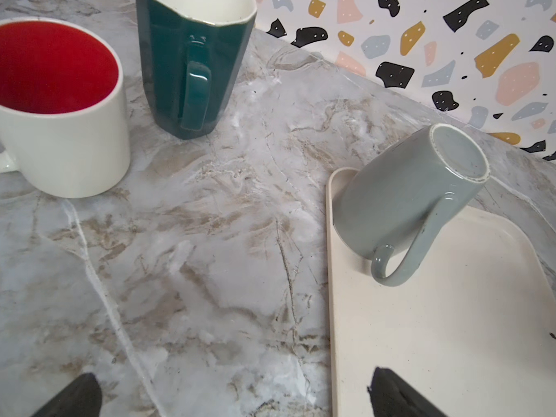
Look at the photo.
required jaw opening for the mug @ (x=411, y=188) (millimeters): 71
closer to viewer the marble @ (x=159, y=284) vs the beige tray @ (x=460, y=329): marble
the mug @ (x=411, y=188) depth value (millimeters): 200
